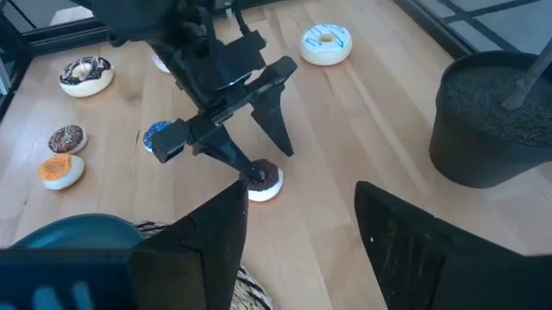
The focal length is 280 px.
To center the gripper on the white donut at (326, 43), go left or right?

right

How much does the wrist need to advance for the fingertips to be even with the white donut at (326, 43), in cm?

38 centimetres

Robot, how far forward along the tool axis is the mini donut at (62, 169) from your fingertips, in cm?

23 centimetres

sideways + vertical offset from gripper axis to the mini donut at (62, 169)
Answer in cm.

left: 28 centimetres, then down: 8 centimetres

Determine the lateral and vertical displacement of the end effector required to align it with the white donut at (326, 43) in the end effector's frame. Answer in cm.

right: 7 centimetres, then up: 7 centimetres

